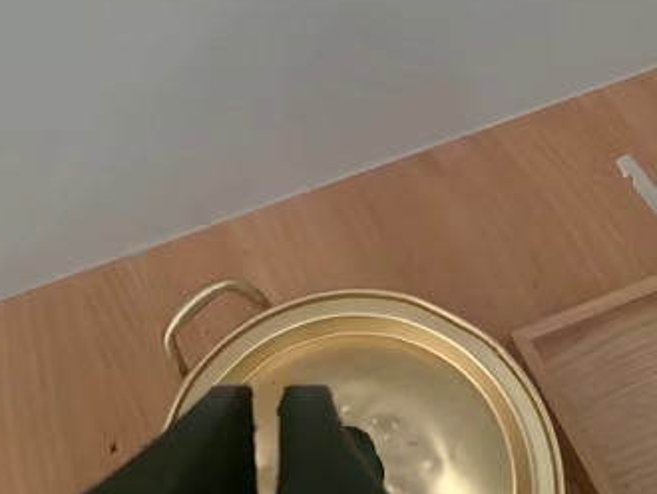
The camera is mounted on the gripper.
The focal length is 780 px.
How far from the camera would you say the spot at pixel [54, 257] is? A rough figure will do. -> 46 centimetres
What depth would a depth sensor at the camera report for the spot at pixel [393, 253]? A rough figure will do. -> 46 centimetres
How far is the spot at pixel [578, 146] beyond the spot at pixel [373, 42] as seen from the camera? A rough figure will do. -> 8 centimetres
So how far away from us is the spot at pixel [32, 367] in this picture? A rough figure will do. -> 45 centimetres
Depth to the spot at pixel [26, 152], please. A rough figure will do. -> 39 centimetres
Looking at this photo, what's the depth of the spot at pixel [576, 232]? A rough figure will do. -> 46 centimetres
What's the straight distance from the spot at pixel [393, 253] over to the spot at pixel [578, 146]? A rough figure will do. -> 14 centimetres
